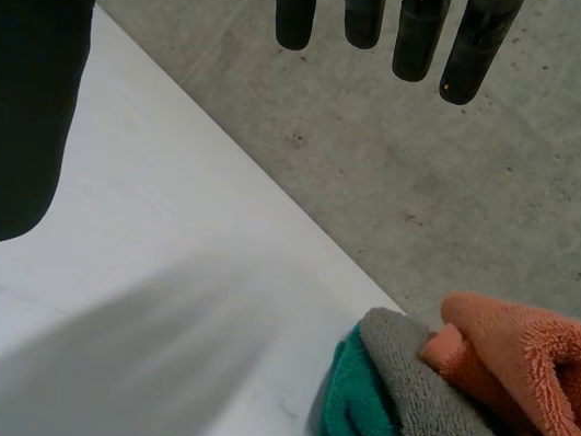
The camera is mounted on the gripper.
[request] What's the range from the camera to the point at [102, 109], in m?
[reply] approx. 0.423 metres
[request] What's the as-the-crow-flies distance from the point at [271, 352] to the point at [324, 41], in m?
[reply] approx. 0.469 metres
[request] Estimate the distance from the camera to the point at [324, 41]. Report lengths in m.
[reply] approx. 0.624 metres
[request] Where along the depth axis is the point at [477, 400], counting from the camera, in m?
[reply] approx. 0.249 metres
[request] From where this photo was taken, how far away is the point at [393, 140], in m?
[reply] approx. 0.622 metres
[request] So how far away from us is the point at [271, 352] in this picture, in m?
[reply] approx. 0.331 metres
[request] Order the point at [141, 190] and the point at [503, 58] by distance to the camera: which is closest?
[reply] the point at [141, 190]
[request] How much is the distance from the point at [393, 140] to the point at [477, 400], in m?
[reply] approx. 0.432 metres
